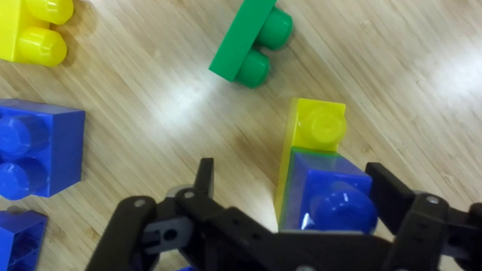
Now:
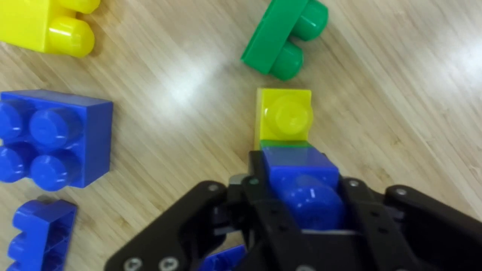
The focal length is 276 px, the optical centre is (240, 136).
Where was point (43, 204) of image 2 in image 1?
[11, 214]
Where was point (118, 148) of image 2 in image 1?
[90, 158]
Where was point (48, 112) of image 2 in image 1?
[13, 120]
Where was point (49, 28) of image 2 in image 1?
[19, 38]
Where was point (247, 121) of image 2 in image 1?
[219, 129]
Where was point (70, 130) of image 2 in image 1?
[35, 138]
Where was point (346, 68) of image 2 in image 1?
[314, 76]
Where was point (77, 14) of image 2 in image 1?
[50, 25]
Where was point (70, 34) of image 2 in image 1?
[39, 44]
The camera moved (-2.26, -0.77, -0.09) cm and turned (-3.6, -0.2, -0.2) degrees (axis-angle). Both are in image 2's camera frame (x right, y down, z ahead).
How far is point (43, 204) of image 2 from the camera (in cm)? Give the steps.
In image 1: (11, 214)
Lens distortion: small
Corrected for the turn = (11, 214) rotated by (3.6, 0.2, 0.2) degrees = (16, 195)
Shift in x = 16 - 43 = -27 px
Pixels from centre = 16 - 240 = -224 px
Depth = (focal length × move right - pixels from centre × move ahead) / shift = (276 × (-2.26) - (-224) × (-0.09)) / (-27) = (-623.76 - 20.16) / (-27) = -643.92 / (-27) = 23.8 cm
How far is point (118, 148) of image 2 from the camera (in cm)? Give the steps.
In image 1: (90, 158)
Lens distortion: small
Corrected for the turn = (90, 158) rotated by (3.6, 0.2, 0.2) degrees = (92, 140)
Shift in x = 92 - 118 = -26 px
Pixels from centre = 92 - 240 = -148 px
Depth = (focal length × move right - pixels from centre × move ahead) / shift = (276 × (-2.26) - (-148) × (-0.09)) / (-26) = (-623.76 - 13.32) / (-26) = -637.08 / (-26) = 24.5 cm
